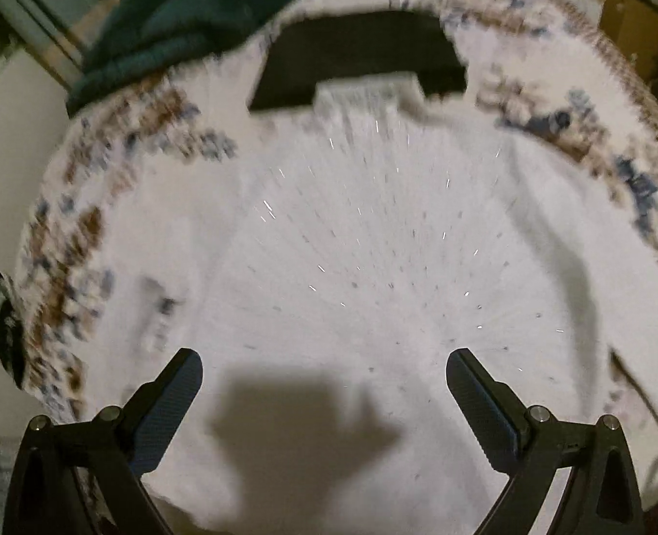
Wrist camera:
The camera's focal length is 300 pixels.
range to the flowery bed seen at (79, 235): 43 centimeters.
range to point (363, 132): 33 centimeters.
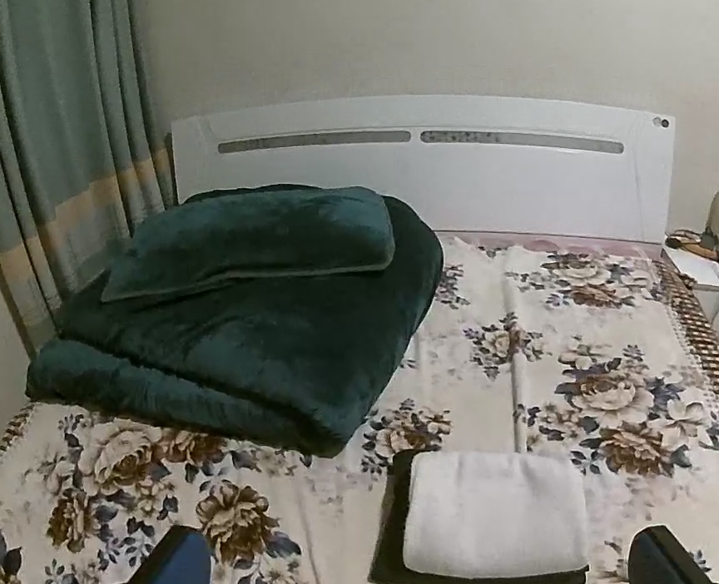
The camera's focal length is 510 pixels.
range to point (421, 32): 148 centimeters.
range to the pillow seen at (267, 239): 111 centimeters.
